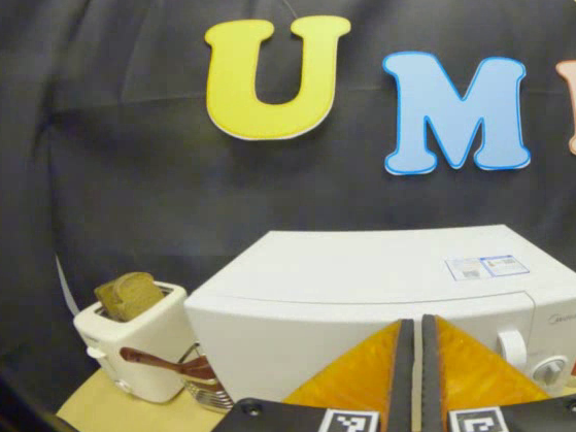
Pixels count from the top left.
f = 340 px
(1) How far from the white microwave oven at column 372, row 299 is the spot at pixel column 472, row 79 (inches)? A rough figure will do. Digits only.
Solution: 27
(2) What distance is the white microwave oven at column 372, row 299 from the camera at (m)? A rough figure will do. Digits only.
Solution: 0.30
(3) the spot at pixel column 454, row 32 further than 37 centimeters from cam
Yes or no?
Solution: Yes.
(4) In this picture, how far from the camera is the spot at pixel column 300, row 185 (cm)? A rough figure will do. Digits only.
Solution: 75
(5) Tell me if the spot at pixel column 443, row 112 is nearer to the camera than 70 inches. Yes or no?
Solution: Yes.
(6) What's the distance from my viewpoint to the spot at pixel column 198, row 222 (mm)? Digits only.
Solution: 772
